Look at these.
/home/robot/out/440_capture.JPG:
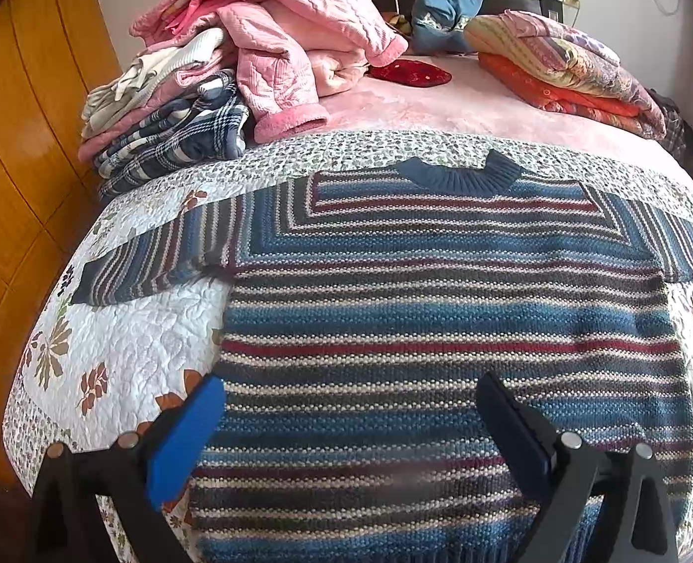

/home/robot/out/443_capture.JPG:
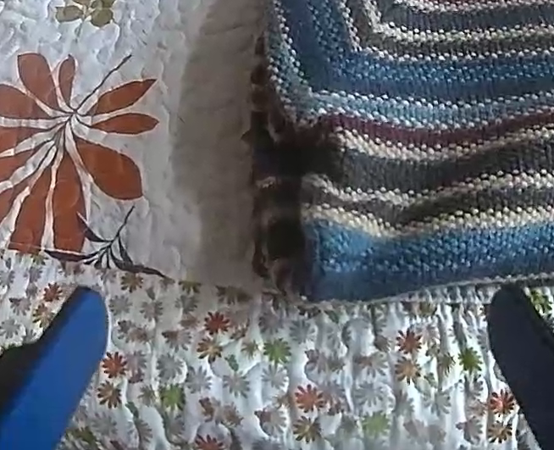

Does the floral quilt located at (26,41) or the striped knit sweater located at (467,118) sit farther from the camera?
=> the floral quilt
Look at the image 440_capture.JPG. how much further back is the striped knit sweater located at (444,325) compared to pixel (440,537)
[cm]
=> 10.7 cm
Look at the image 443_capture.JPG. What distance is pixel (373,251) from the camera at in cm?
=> 23.2 cm
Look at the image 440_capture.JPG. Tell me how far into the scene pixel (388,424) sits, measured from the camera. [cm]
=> 20.8 cm
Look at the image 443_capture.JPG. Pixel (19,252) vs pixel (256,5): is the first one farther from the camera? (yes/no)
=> no
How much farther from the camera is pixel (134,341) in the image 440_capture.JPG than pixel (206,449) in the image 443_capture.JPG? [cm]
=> 5.2 cm
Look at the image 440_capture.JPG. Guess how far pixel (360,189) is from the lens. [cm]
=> 39.2 cm
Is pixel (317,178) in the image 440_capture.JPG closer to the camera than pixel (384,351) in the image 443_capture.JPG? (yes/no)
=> no
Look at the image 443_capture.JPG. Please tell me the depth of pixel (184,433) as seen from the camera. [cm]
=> 24.9 cm
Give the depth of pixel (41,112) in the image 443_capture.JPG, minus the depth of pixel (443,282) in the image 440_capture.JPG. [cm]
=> 5.4 cm
